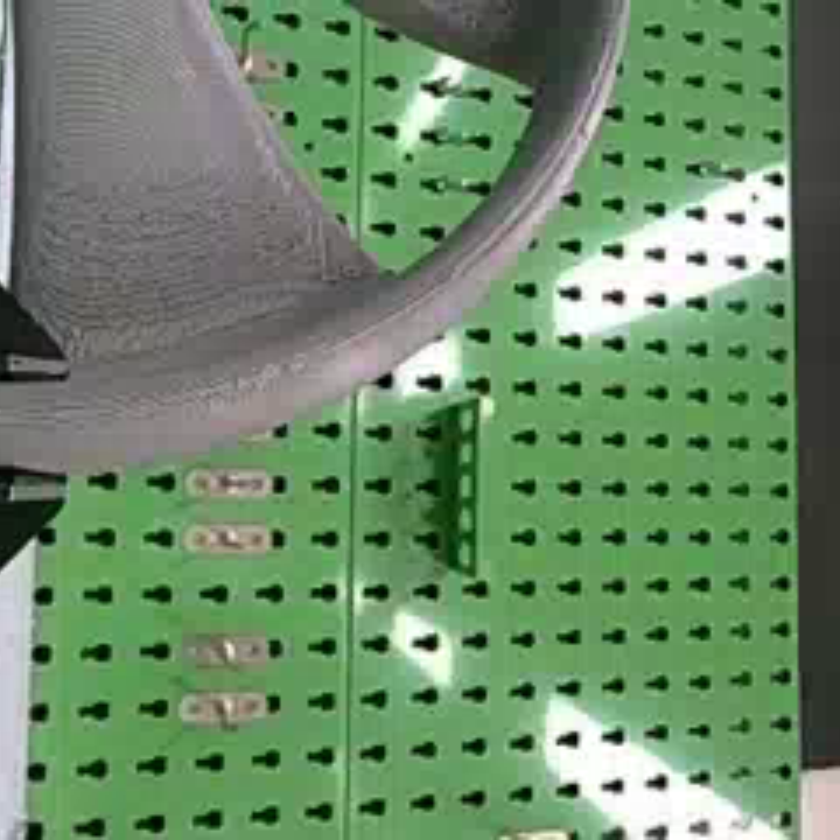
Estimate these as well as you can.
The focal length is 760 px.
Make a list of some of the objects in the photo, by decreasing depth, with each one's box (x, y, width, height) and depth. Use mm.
- green pegboard: [32, 0, 766, 840], 748 mm
- metal pegboard hook: [238, 21, 49, 63], 717 mm

